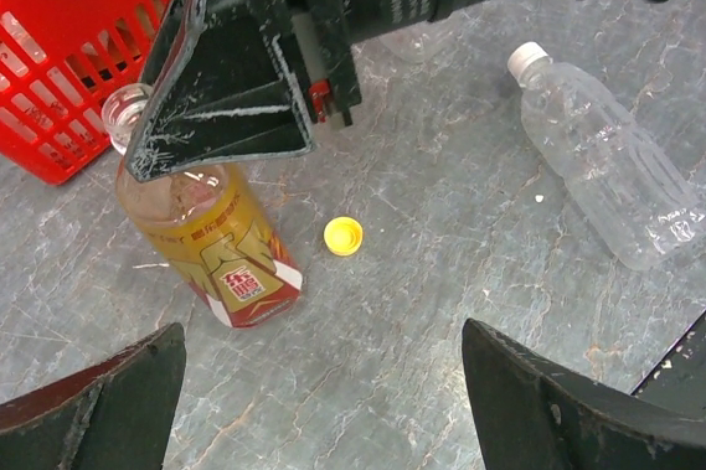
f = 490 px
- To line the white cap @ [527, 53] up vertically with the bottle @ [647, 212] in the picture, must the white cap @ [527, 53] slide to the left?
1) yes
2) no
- 2
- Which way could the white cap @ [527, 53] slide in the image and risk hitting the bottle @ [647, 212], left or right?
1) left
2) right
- 2
